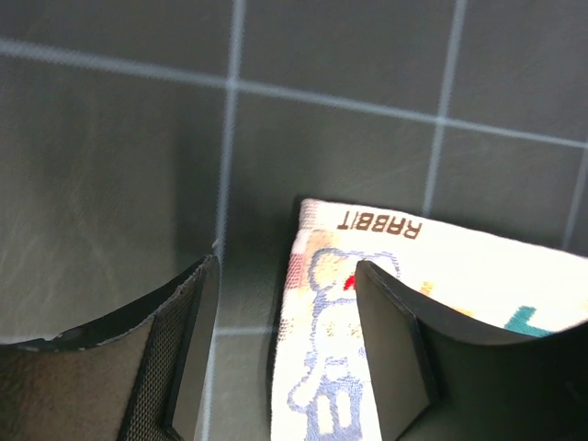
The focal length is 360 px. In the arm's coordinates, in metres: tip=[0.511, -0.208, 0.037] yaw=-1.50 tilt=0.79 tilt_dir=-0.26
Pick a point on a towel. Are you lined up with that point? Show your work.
Towel: at (524, 288)
Where the gripper would land if it went straight down: (274, 256)
Gap right in the image ~ 0.149 m
Gap up in the image ~ -0.029 m
Image right, in the arm's axes = (cos(yaw), sin(yaw)) = (cos(-1.50), sin(-1.50)) = (0.071, -0.997)
Image up, in the arm's axes = (-sin(yaw), cos(yaw)) = (0.997, 0.071)
Move = gap right * image right + gap up * image up = 0.149 * (0.071, -0.997) + (-0.029) * (0.997, 0.071) = (-0.018, -0.151) m
New position = tip + move = (0.511, -0.208) + (-0.018, -0.151) = (0.493, -0.359) m
Length of the move = sqrt((-0.018)**2 + (-0.151)**2) = 0.152 m
Lined up (within 0.02 m)? 0.152 >= 0.02, so no
